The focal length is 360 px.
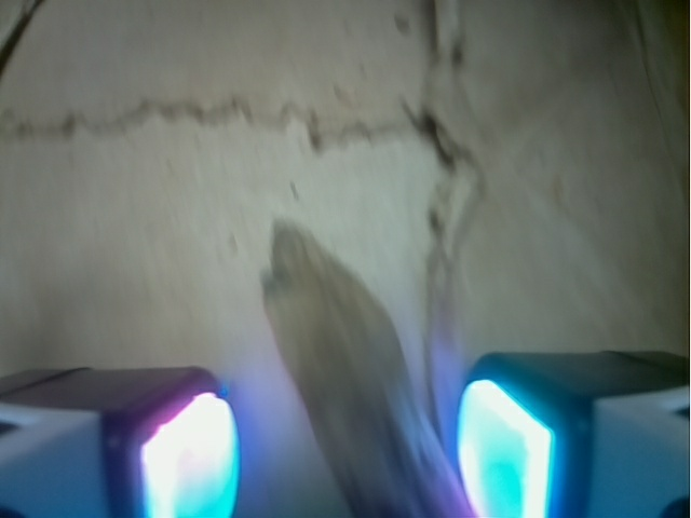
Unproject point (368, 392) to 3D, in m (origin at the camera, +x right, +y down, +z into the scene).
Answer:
(0.007, 0.023, 0.063)

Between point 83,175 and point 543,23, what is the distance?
0.10 m

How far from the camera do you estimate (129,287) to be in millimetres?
64

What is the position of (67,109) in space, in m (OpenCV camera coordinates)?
(-0.055, -0.032, 0.070)

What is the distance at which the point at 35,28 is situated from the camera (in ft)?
0.24

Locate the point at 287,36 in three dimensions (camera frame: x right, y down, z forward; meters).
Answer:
(-0.009, -0.049, 0.074)

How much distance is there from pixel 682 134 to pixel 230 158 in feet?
0.32

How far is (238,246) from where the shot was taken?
66mm

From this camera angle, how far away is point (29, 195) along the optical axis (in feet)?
0.22

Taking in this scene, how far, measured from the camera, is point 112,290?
0.06 metres

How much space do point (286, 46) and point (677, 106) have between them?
0.287ft

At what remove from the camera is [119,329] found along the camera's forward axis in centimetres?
6.3

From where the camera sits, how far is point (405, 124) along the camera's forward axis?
71 mm

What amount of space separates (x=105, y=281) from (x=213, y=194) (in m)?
0.03

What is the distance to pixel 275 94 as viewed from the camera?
0.07 meters

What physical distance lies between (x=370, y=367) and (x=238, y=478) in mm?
31

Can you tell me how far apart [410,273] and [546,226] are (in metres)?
0.03

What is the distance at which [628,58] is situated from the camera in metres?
0.07
